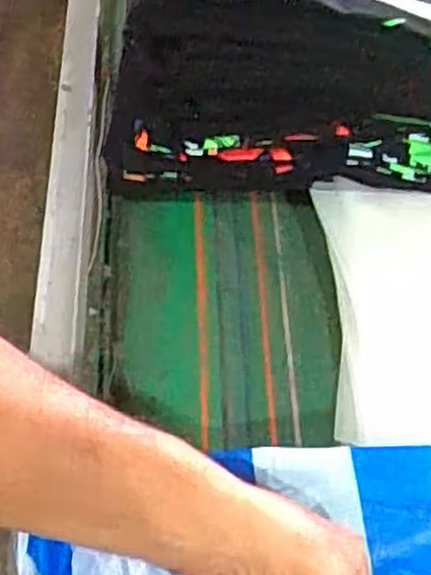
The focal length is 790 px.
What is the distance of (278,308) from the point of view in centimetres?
59.1

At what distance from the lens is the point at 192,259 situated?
0.610m

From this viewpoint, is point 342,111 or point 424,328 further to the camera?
point 424,328

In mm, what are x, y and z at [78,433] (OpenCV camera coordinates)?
(-66, 70, 379)

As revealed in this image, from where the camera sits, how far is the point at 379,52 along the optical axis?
55.2 cm

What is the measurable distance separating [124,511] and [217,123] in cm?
30.1

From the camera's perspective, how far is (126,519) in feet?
1.299

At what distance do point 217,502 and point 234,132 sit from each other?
0.952 ft

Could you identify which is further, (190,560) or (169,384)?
(169,384)

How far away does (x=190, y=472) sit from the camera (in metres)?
0.396

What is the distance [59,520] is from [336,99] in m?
0.353

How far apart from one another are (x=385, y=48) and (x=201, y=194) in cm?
17.7

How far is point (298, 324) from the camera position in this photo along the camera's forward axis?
1.909ft

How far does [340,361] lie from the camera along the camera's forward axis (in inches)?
22.09

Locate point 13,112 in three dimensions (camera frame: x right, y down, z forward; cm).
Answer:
(-49.1, -42.7, 188.0)

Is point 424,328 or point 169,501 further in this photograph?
point 424,328

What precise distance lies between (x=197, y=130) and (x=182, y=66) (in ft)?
0.163

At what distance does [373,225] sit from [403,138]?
7.5 cm

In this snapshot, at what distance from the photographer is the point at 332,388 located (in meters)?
0.554

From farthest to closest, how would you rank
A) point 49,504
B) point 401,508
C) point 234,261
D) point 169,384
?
point 234,261 > point 169,384 > point 401,508 > point 49,504

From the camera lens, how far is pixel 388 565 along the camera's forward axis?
48.2cm

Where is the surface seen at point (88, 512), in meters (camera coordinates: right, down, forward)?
(-0.063, 0.111, 0.391)

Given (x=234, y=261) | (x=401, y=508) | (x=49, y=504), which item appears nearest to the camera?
(x=49, y=504)
